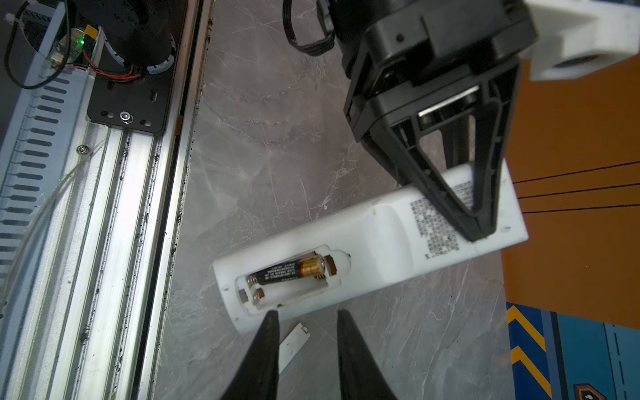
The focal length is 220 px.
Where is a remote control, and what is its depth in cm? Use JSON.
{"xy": [387, 242], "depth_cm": 12.7}
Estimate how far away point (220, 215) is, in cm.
28.9
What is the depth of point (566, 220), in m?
0.484
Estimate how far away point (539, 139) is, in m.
0.539
